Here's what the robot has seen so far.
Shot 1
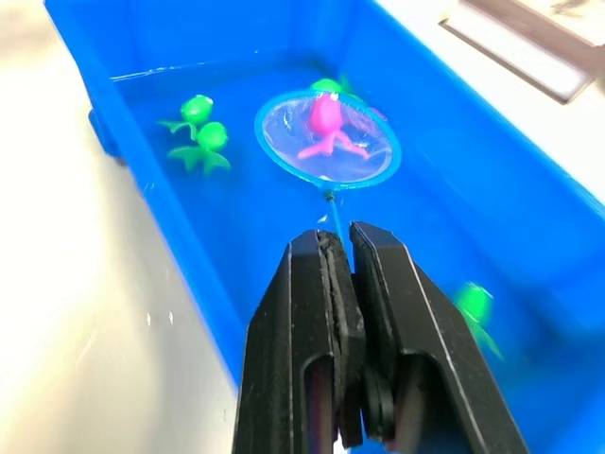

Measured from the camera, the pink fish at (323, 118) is 8.2 inches away.
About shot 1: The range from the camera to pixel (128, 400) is 6.3 inches.
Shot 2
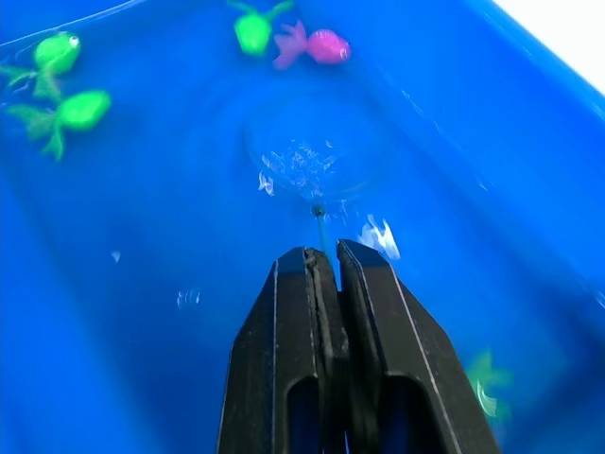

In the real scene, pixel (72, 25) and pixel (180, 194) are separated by 3.7 inches, point to point.
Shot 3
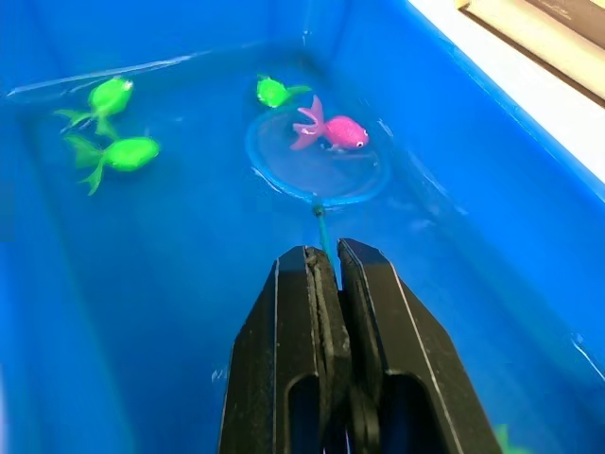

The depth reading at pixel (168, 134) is 6.9 inches.
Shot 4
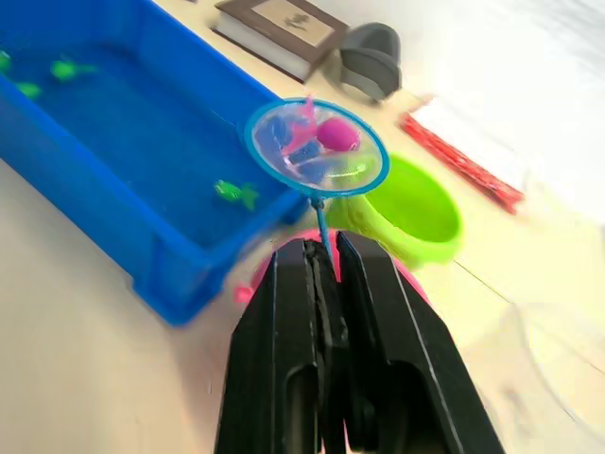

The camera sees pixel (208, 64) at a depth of 13.5 inches.
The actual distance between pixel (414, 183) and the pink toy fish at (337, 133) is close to 7.3 inches.
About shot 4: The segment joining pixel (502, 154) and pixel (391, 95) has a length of 8.2 inches.
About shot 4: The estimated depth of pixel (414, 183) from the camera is 13.9 inches.
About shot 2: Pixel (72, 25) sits 6.4 inches from the camera.
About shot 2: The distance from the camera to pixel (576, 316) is 5.6 inches.
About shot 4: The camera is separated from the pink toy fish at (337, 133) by 7.5 inches.
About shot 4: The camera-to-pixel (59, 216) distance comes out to 9.7 inches.
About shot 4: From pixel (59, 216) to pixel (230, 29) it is 14.8 inches.
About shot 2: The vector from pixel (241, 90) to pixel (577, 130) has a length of 5.2 inches.
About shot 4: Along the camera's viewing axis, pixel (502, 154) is 23.5 inches out.
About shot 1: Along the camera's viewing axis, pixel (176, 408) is 6.3 inches out.
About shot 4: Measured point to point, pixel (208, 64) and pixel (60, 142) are 7.2 inches apart.
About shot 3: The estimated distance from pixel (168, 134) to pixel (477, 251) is 6.2 inches.
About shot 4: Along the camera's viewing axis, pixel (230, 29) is 20.0 inches out.
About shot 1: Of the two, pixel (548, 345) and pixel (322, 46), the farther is pixel (322, 46).
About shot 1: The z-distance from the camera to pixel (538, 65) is 15.1 inches.
